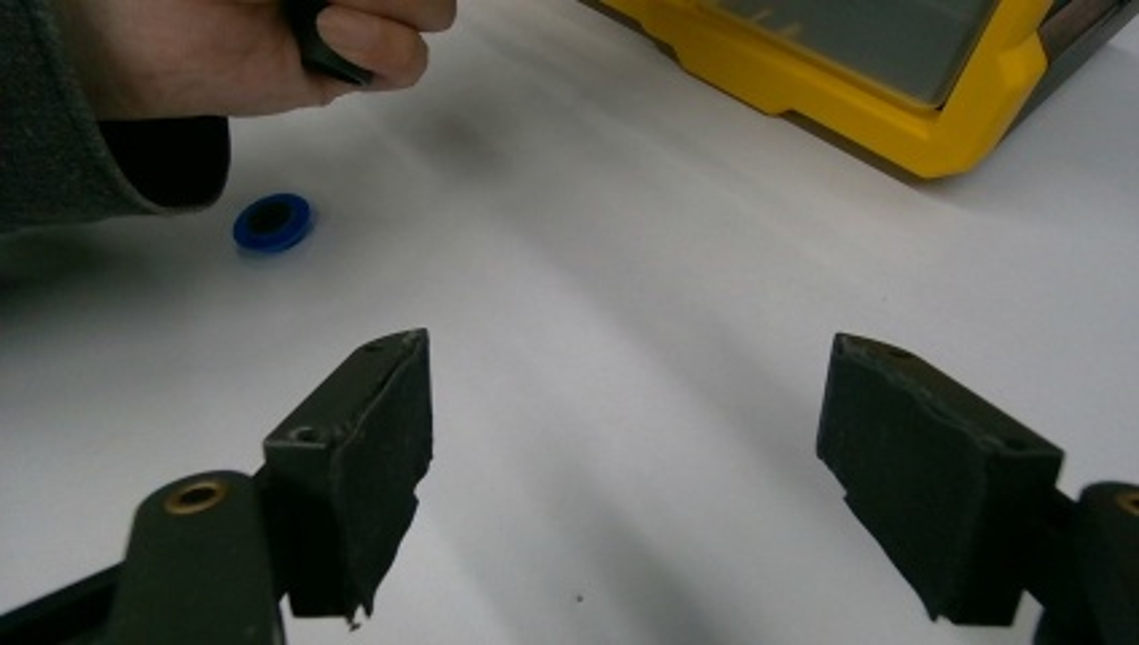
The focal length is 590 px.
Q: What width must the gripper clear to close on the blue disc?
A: roughly 2.8 cm
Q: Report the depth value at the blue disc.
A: roughly 22.5 cm
